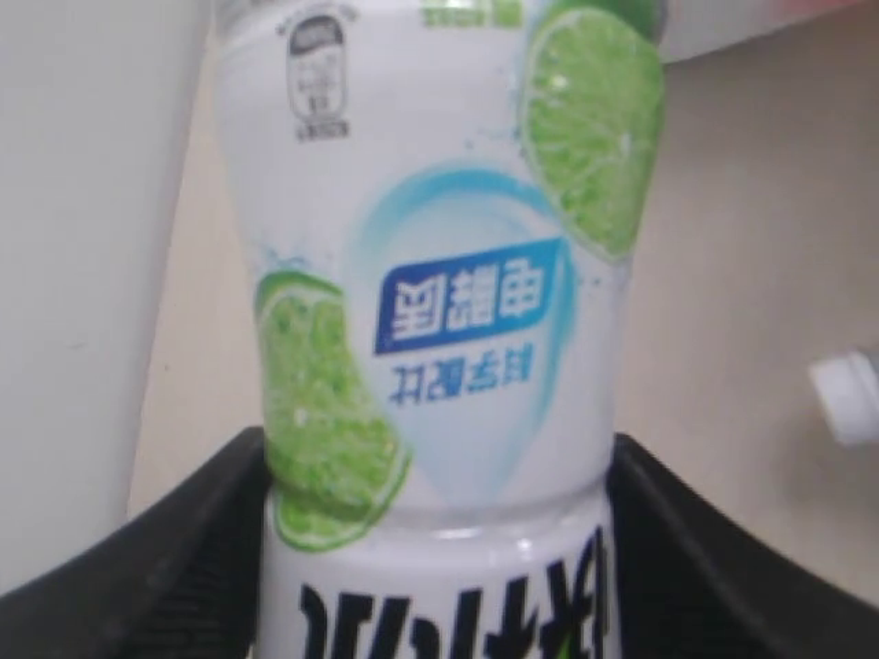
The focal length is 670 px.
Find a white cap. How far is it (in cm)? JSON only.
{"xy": [845, 396], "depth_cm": 22.7}
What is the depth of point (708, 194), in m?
0.280
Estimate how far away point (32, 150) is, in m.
0.323
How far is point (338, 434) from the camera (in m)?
0.084
